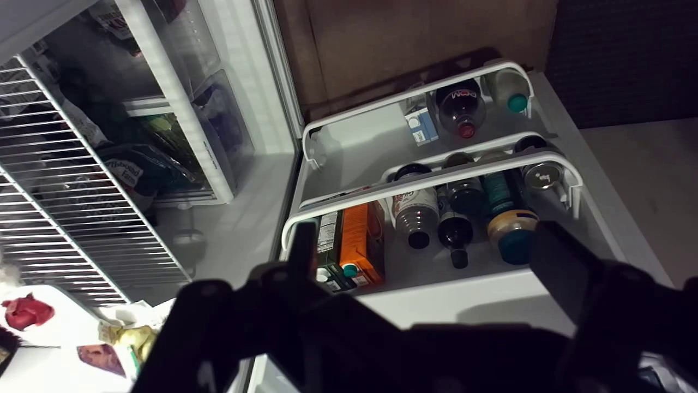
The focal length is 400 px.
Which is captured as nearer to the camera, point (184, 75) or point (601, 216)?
point (601, 216)

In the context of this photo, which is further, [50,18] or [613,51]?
[613,51]

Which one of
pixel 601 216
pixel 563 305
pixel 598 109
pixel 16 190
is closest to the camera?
pixel 563 305

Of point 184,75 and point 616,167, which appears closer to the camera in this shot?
point 184,75

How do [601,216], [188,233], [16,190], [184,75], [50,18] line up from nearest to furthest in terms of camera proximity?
[50,18], [16,190], [601,216], [184,75], [188,233]

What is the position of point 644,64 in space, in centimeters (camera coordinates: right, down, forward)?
(88.7, -40.1, 121.2)

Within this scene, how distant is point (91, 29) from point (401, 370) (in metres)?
1.162

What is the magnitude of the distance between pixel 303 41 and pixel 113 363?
0.952m

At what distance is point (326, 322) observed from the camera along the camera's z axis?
0.089 m

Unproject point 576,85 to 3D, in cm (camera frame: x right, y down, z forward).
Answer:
(70.9, -35.2, 126.2)

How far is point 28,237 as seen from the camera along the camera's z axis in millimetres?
664

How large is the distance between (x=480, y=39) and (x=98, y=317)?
118.5cm

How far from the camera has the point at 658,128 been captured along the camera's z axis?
4.309 ft

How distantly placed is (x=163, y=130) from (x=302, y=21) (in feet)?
1.610

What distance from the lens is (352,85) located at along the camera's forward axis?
1287mm

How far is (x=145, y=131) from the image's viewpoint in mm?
1046

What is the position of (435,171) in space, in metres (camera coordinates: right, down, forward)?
(0.173, -0.053, 0.824)

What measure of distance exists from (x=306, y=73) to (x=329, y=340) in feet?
4.110

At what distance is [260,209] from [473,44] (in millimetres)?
791

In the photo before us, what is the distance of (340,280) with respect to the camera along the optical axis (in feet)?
2.624

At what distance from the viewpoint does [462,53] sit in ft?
3.950

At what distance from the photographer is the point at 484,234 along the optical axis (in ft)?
2.683

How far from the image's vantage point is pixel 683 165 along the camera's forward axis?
1.187m
